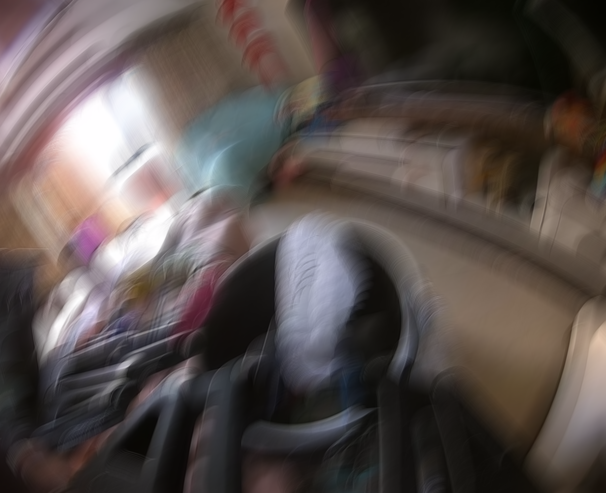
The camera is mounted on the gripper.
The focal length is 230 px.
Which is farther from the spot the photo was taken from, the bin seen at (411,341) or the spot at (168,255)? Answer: The more distant is the spot at (168,255).
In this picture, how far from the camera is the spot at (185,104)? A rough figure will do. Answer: It's 6 feet away.
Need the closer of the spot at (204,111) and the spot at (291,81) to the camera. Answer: The spot at (291,81).
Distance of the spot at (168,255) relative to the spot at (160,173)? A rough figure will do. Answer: Roughly 8 feet in a straight line.
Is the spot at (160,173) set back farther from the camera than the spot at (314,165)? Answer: yep
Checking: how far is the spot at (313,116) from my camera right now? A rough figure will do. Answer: 4 feet from the camera.
